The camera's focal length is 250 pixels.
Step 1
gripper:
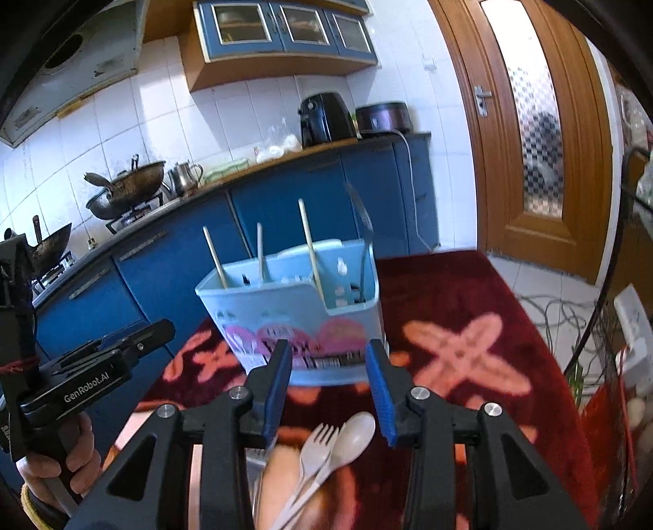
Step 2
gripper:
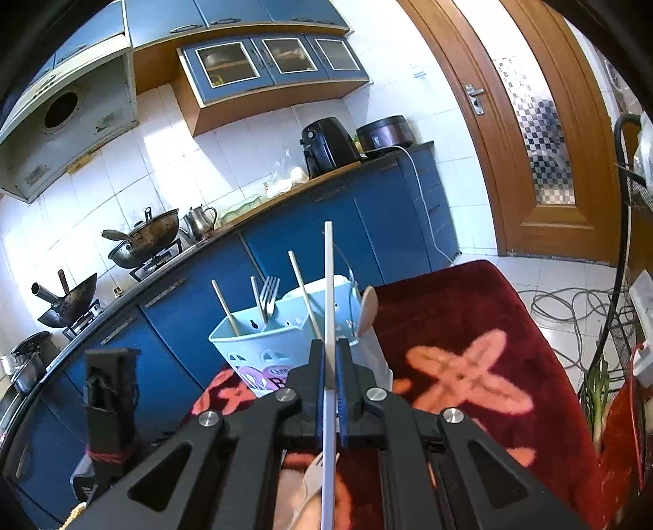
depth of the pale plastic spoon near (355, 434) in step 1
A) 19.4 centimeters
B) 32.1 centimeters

A) 19.4 centimeters

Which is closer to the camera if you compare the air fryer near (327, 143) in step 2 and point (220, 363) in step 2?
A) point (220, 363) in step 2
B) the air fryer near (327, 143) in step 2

A) point (220, 363) in step 2

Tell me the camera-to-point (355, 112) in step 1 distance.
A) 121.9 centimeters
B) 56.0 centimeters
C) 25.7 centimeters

A) 121.9 centimeters

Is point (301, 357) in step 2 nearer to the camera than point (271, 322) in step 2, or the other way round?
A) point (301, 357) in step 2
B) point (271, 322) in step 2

A) point (301, 357) in step 2

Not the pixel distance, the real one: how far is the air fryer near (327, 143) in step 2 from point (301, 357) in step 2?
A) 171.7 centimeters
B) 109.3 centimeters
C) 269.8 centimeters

B) 109.3 centimeters

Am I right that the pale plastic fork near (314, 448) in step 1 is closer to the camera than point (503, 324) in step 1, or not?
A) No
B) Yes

B) Yes

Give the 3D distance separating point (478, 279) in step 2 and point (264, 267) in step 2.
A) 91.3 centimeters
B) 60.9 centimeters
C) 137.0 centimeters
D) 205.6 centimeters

B) 60.9 centimeters

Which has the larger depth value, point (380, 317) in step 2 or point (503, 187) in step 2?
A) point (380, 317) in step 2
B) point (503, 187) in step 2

B) point (503, 187) in step 2

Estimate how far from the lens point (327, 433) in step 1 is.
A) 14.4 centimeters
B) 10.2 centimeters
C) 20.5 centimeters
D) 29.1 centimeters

C) 20.5 centimeters

